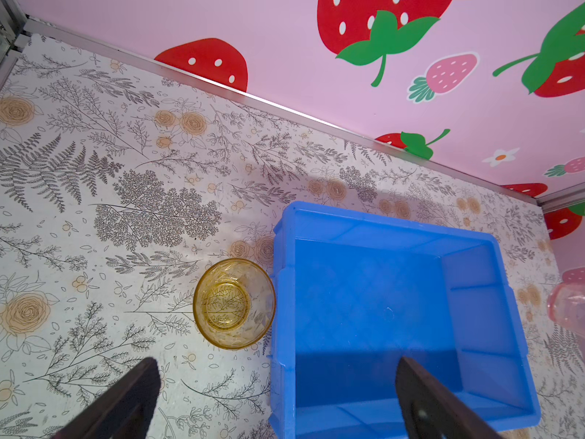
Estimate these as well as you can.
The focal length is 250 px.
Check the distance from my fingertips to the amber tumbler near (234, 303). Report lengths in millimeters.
250
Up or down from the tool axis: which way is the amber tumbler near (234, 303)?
down
